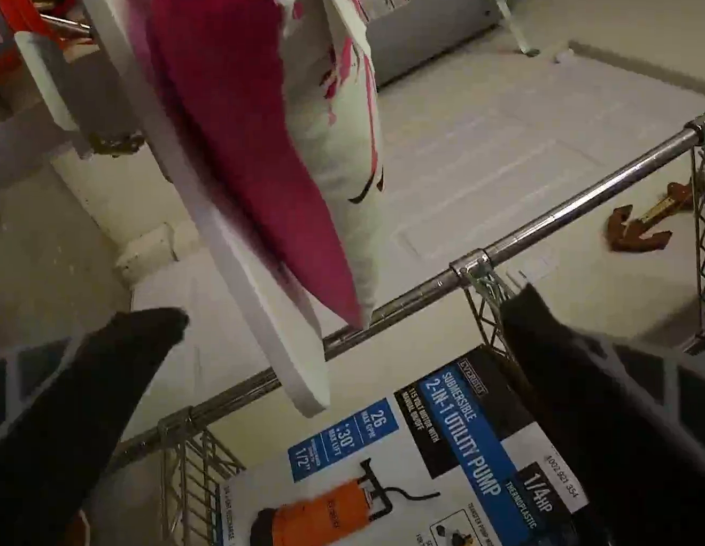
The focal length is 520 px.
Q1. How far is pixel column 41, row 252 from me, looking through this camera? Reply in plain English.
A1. It's about 4.8 feet away.

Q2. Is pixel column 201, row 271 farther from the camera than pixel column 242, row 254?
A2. yes

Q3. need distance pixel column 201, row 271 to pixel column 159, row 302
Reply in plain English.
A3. They're about 0.6 feet apart.

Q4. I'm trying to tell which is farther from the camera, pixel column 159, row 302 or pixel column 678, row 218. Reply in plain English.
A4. I'd go with pixel column 159, row 302.

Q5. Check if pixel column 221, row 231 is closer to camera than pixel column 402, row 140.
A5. yes

